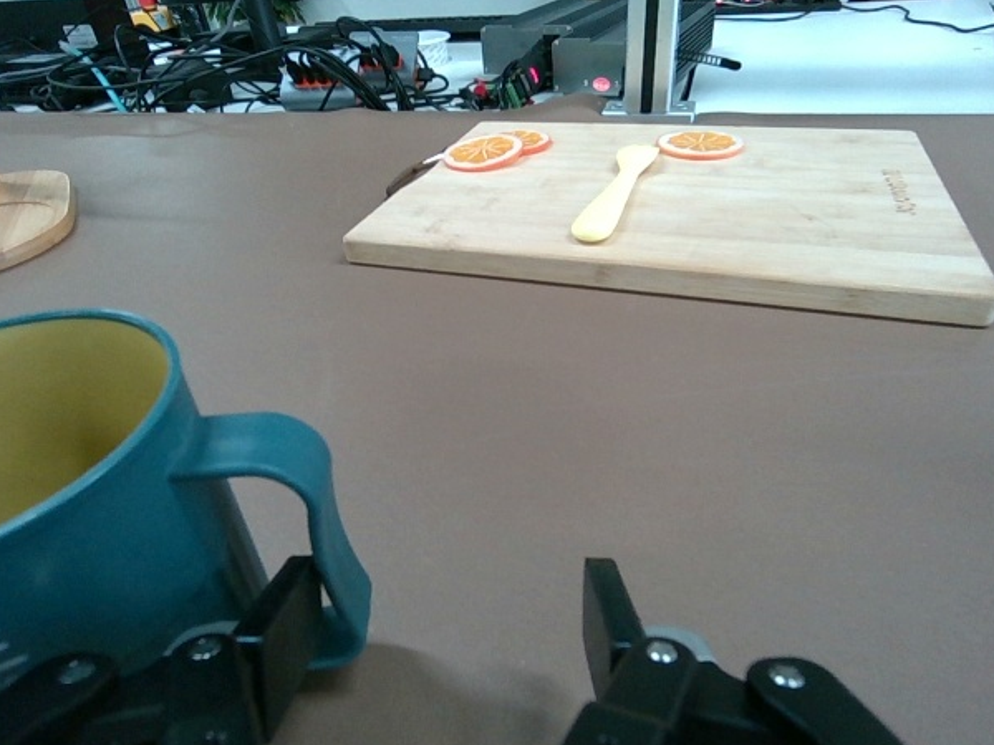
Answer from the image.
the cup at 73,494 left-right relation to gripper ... Left.
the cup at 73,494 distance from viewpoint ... 10.6 centimetres.
